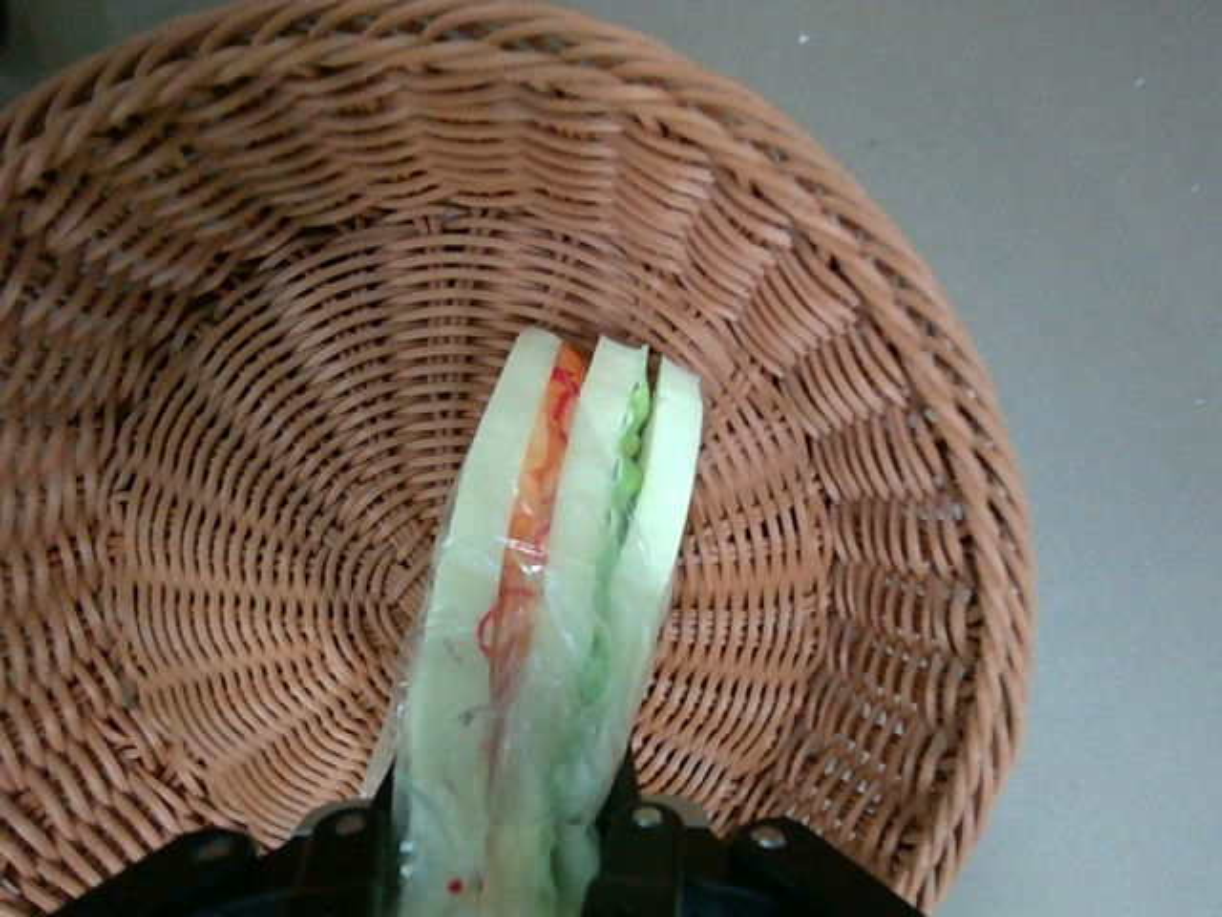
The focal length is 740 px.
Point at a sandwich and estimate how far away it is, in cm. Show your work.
Pixel: (552, 629)
Edge pixels: (426, 609), (651, 661)
Size in the image = √((651 - 426)² + (661 - 609)²) = 231 px
True size ≈ 4.4 cm
Depth = focal length × true size / size in the image = 740 × 4.4 / 231 = 14.1 cm
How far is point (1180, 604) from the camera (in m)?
0.229
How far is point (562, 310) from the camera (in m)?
0.199
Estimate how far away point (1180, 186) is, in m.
0.207
